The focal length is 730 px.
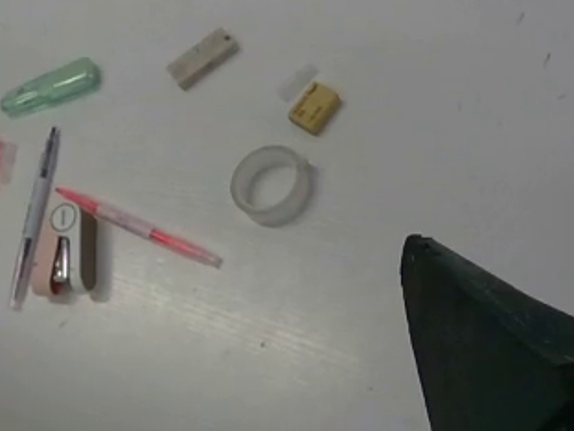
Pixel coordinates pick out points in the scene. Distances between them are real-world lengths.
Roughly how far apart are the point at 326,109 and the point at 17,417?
11.85 inches

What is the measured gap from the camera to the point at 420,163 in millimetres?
485

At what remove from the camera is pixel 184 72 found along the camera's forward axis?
53.9 centimetres

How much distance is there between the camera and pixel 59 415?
48.8 centimetres

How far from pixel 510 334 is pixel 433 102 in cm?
41.6

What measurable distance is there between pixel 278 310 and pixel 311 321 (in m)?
0.02

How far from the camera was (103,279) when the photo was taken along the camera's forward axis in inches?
20.07

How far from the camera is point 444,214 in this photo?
472 mm

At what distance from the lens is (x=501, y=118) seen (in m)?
0.48

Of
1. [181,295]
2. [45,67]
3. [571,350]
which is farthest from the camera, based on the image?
[45,67]

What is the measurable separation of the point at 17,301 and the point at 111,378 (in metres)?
0.10

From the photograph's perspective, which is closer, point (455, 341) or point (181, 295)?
point (455, 341)

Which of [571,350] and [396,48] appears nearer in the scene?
[571,350]

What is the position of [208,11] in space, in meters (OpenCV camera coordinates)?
(-0.062, -0.161, 0.560)

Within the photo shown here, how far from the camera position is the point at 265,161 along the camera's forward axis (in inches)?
19.96

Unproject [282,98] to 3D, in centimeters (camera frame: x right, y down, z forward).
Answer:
(-0.4, -8.5, 52.3)

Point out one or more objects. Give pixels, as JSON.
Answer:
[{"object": "tape ring", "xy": [271, 185]}]

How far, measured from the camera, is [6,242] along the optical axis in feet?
1.76
